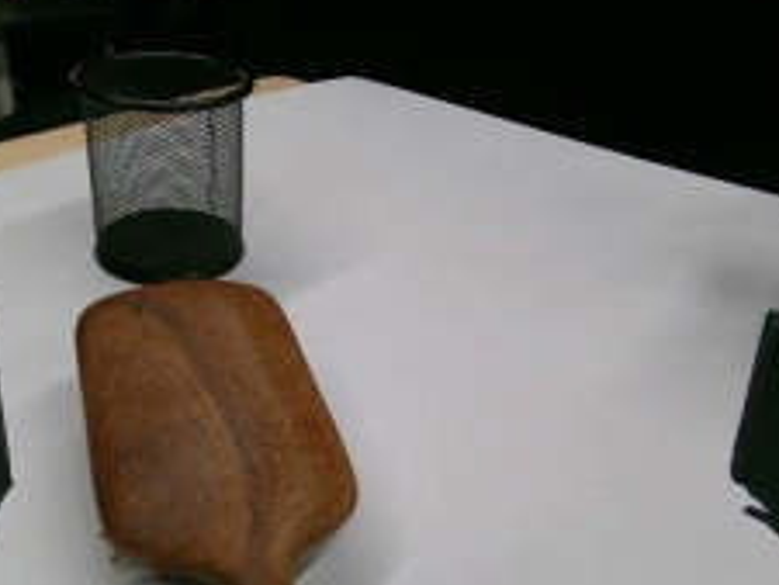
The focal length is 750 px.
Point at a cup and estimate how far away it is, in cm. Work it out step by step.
Location: (150, 154)
Opposite edges: (91, 167), (240, 167)
Size in pixels = 240 − 91 = 149 px
Actual size ≈ 7.3 cm
Depth = focal length × actual size ÷ size in pixels = 750 × 7.3 ÷ 149 = 36.7 cm
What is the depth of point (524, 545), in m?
0.267
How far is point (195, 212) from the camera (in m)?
0.378
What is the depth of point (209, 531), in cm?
21.8
